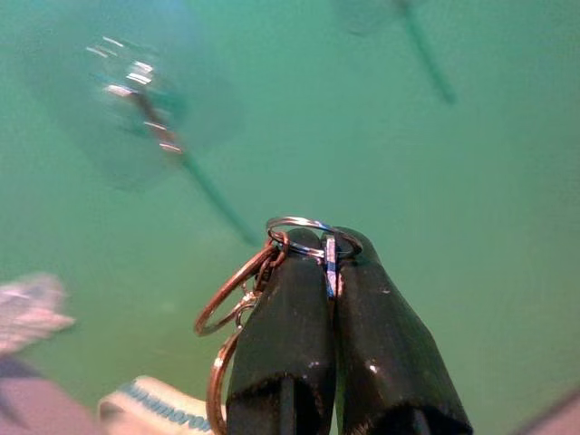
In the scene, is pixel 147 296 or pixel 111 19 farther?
pixel 147 296

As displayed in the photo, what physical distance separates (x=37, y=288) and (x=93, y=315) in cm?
2.5

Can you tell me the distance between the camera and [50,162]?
0.14 m

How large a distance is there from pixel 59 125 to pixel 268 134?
77 mm

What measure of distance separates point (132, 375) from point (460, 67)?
0.21 meters

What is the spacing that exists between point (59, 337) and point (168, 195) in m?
0.08

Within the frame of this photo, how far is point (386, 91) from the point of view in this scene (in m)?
0.16

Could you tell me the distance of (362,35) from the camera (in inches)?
5.90

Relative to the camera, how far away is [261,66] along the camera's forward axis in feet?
0.47

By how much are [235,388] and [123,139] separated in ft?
0.37

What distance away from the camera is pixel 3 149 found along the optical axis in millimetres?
130

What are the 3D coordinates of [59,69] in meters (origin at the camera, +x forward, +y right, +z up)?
(0.126, -0.080, 0.050)

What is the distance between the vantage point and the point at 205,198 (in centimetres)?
15.6

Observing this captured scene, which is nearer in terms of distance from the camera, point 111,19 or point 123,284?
point 111,19

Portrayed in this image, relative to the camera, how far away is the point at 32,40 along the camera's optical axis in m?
0.12

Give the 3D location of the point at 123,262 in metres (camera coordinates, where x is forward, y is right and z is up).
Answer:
(0.156, -0.072, -0.020)

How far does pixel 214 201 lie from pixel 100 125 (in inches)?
2.03

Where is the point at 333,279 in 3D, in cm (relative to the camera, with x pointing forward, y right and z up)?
(7.9, 0.9, -1.4)

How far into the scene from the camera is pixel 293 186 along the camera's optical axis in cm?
16.5

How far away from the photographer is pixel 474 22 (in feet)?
0.53
